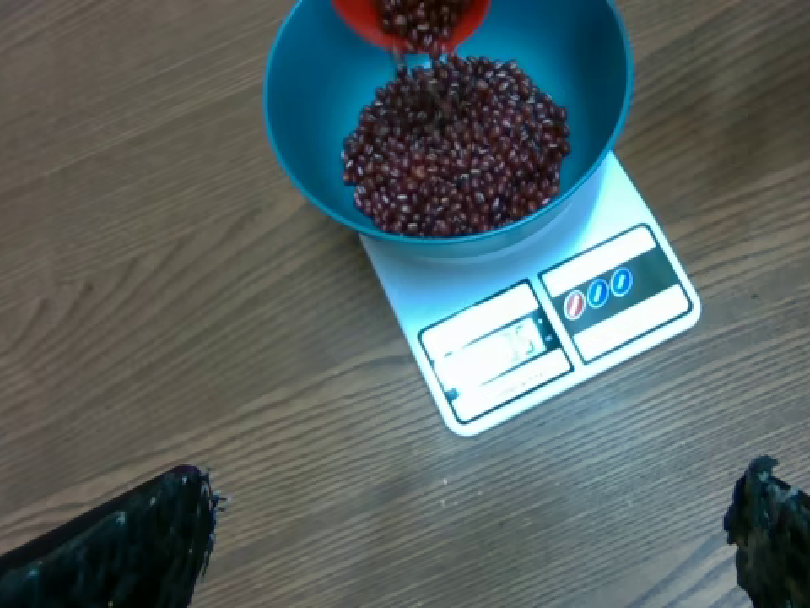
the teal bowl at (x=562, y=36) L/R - right
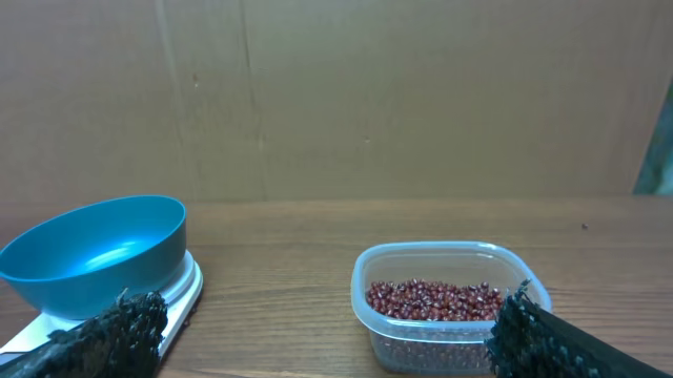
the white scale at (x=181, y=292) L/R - left
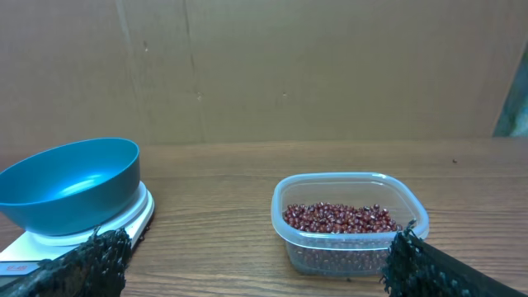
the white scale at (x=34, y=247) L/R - left
